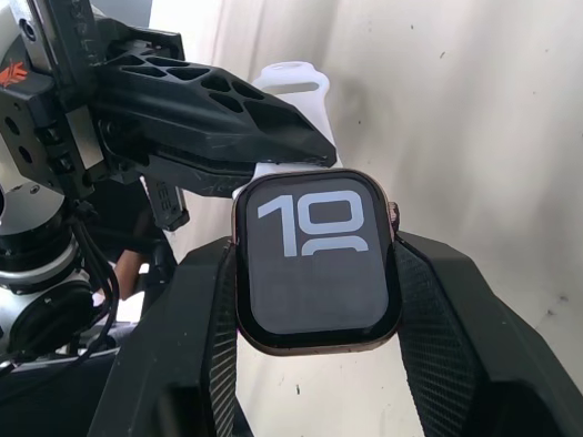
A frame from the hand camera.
Along the optical axis, the spot at (21, 254) is offset behind the spot at (127, 161) by 0.147 meters.
Seen from the camera, of the spot at (307, 178) and the strap located at (290, 82) the further one is the strap located at (290, 82).
The spot at (280, 32) is farther from the camera than the spot at (131, 52) by 0.126 meters.
The photo places the spot at (180, 315) at a depth of 0.068 meters.
As the crow flies, the spot at (21, 254) to the strap located at (290, 82) is 0.231 meters.
The estimated depth of the spot at (367, 128) from the camera is 0.178 meters.
As the crow flies, the spot at (131, 52) to the spot at (280, 32) is 0.145 meters.
